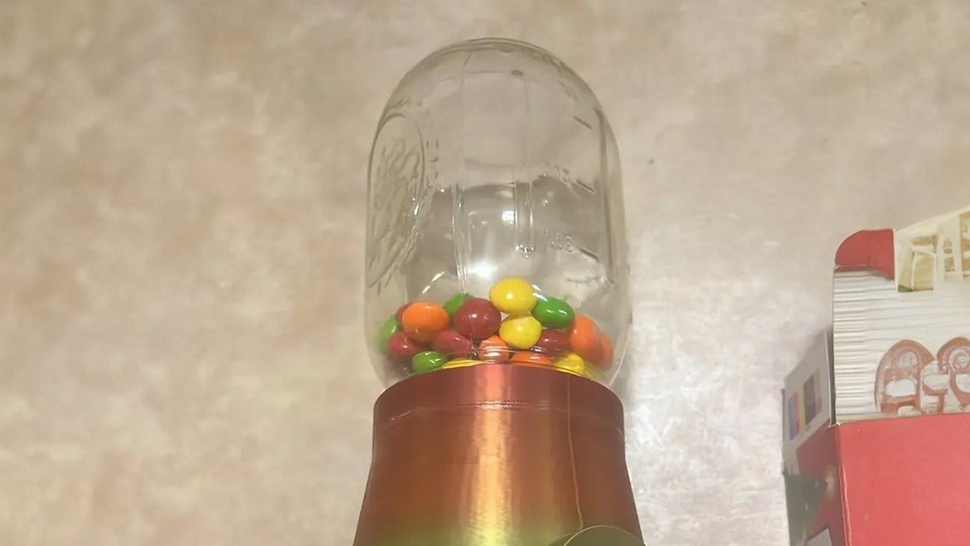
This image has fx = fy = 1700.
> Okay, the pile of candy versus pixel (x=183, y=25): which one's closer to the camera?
pile of candy
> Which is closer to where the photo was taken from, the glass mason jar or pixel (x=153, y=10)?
glass mason jar
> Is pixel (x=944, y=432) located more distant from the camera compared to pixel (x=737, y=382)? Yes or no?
no
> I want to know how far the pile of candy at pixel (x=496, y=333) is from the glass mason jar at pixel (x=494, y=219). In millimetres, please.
79
